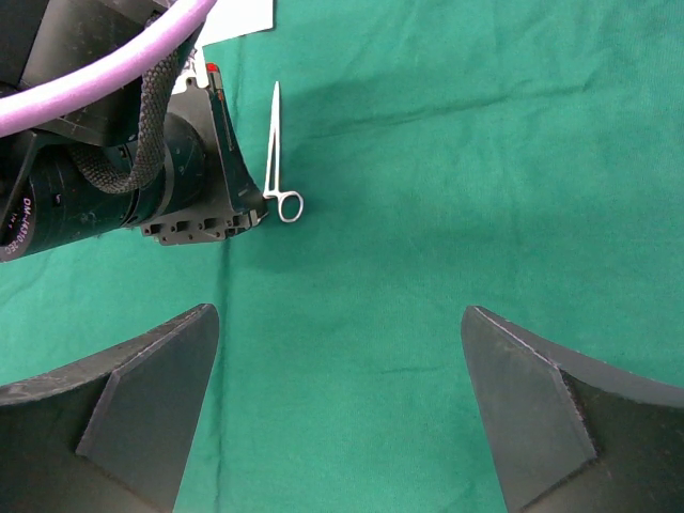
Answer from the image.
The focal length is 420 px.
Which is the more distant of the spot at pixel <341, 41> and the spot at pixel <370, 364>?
the spot at pixel <341, 41>

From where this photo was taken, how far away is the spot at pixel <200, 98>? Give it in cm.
22.5 cm

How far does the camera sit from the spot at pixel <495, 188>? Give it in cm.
28.8 cm

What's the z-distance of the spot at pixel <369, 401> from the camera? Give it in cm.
29.3 cm

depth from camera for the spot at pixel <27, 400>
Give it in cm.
6.5 cm

